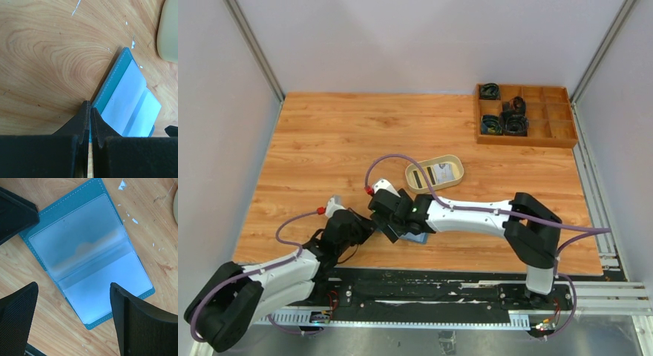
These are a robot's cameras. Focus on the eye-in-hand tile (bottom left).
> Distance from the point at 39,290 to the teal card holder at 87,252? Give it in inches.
3.0 inches.
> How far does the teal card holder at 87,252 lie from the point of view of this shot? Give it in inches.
7.1 inches.
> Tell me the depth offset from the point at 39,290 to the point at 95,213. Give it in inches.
-1.0 inches.
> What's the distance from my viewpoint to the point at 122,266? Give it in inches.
7.5 inches.
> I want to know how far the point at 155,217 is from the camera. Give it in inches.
7.5 inches.
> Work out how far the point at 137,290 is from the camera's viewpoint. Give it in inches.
8.0 inches.
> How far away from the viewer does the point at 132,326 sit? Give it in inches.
3.3 inches.
